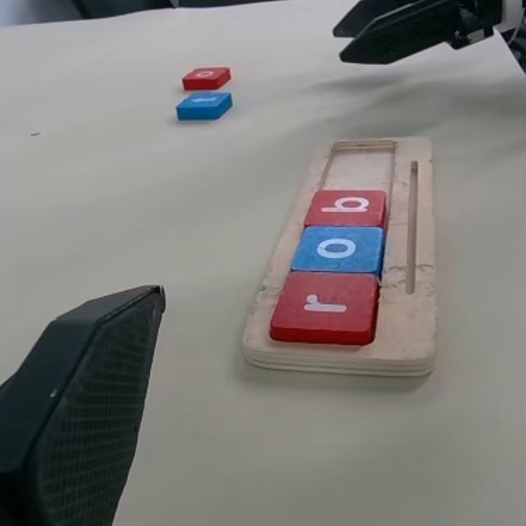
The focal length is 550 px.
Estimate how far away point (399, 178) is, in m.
0.250
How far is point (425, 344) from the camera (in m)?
0.159
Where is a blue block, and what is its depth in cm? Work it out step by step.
Position in the image: (328, 248)
Edge pixels: (300, 248), (384, 251)
Size in pixels = √((384 - 300)² + (251 - 248)²) = 84 px
Actual size ≈ 3.0 cm
Distance = focal length · actual size / size in pixels = 550 · 3.0 / 84 = 19.6 cm
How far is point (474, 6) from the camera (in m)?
0.307
